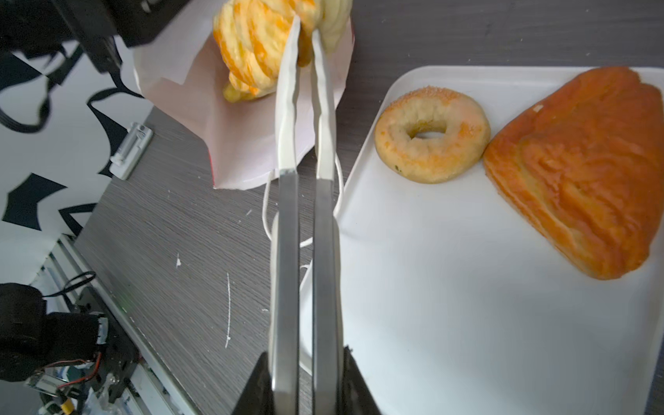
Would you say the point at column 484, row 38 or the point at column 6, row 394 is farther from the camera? point at column 6, row 394
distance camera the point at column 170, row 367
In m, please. 0.290
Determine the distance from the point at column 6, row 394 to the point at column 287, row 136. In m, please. 0.694
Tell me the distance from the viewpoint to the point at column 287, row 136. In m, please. 0.098
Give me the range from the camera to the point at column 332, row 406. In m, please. 0.068
